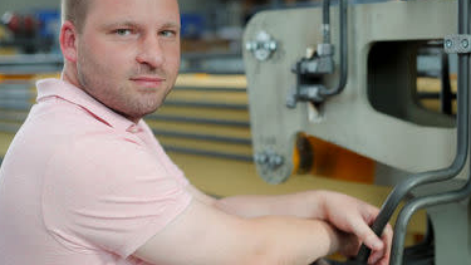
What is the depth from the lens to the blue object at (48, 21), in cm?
415.6
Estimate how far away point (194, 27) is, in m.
7.135
